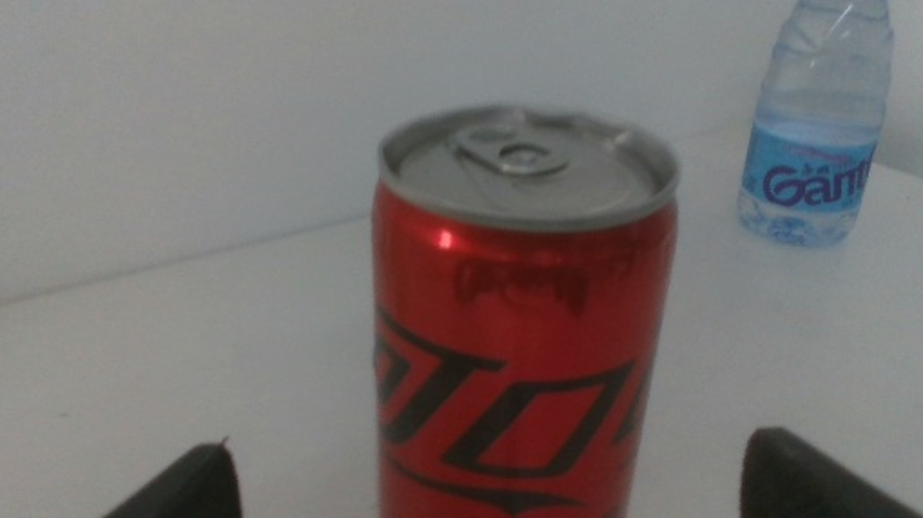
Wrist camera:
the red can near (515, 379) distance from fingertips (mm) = 46
